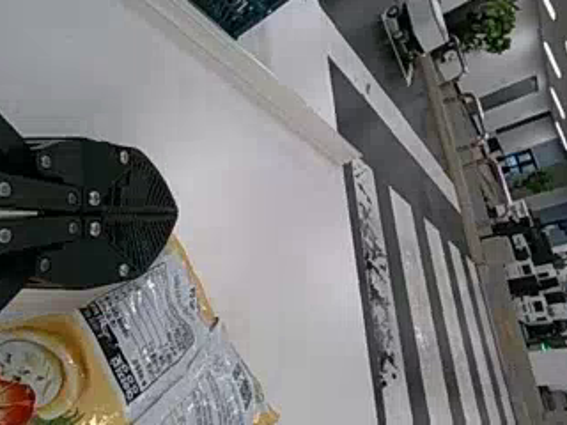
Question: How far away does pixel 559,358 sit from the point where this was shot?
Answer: About 6935 millimeters.

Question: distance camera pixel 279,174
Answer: Around 520 millimeters.

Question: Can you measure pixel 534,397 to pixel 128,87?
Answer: Just about 7796 millimeters.

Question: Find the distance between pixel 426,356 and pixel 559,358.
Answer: Close to 5842 millimeters.

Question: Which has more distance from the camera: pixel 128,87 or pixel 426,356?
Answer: Pixel 426,356 is deeper.

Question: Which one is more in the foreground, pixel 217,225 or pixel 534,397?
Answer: The nearer one is pixel 217,225.

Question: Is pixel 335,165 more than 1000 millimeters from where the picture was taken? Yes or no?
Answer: No.

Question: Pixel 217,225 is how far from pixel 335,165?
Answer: ~342 millimeters

